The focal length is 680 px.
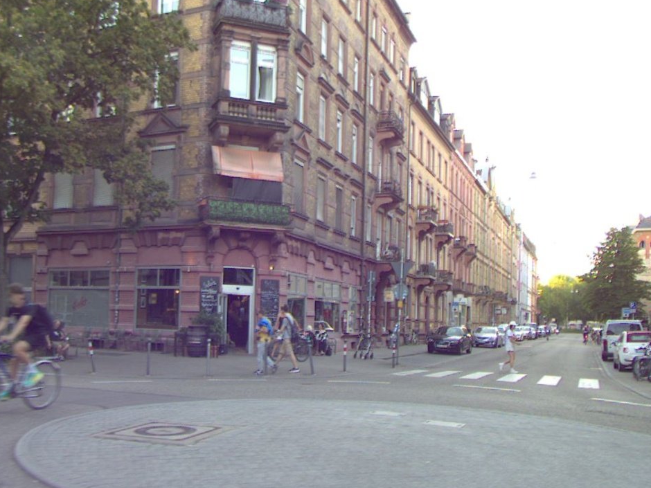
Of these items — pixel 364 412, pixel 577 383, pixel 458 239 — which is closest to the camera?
pixel 364 412

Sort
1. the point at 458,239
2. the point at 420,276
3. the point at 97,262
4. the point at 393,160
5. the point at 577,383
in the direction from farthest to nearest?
the point at 458,239
the point at 420,276
the point at 393,160
the point at 97,262
the point at 577,383

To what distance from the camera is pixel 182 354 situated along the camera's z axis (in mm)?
21381

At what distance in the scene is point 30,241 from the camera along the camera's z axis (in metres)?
27.0

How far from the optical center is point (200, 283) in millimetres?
24049

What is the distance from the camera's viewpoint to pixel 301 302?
27805 mm

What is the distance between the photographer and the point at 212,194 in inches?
933

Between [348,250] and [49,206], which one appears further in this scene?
[348,250]

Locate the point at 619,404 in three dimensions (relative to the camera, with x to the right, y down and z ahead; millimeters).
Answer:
(5034, 2698, 12355)

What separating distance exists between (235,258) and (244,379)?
35.4ft

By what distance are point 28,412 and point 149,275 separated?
19.1 meters

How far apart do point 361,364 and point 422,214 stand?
27.0m

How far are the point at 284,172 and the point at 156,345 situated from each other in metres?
7.92

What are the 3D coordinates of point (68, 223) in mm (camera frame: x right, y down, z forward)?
(-10260, -828, 26346)

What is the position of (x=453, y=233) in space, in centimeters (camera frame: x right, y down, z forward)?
(1100, -81, 6209)

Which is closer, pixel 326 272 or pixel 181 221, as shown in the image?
pixel 181 221

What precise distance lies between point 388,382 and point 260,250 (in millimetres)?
11274

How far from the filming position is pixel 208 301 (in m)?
24.2

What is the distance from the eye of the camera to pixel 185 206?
24412 mm

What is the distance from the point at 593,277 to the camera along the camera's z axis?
80.5 meters

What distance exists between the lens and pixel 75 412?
8.29 m

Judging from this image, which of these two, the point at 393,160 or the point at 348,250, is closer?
the point at 348,250

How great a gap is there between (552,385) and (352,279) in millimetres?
19095
